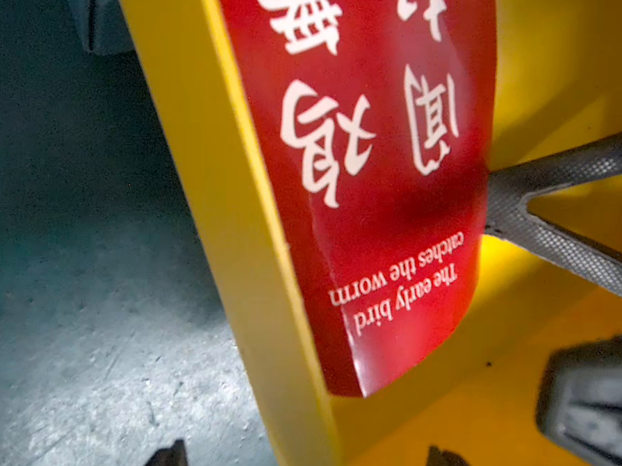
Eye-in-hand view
camera to point <454, 230> distance pls
I need it in centimeters. Round it. Don't use digits.
twelve centimetres
Distance from camera to point <339, 17>: does it exceed 4 centimetres? Yes or no?
yes
What's the distance from my viewpoint to point <402, 430>? I need it in centimeters. Round it. Don't use digits.
fifteen centimetres
Which is closer to where the photo was taken from, point <99, 350> or point <364, 48>?
point <364, 48>
